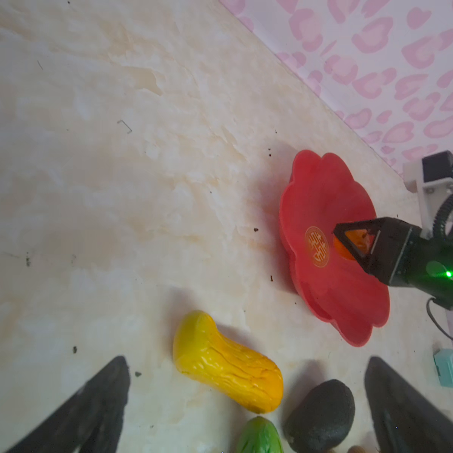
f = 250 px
If the left and right halves of the photo were swapped, would the dark avocado located at <318, 423> end up in the right half?

no

Claim one: the yellow-orange gourd located at <214, 361> sits left of the dark avocado located at <318, 423>. Claim two: the yellow-orange gourd located at <214, 361> sits right of the dark avocado located at <318, 423>. Which claim is false, the second claim or the first claim?

the second claim

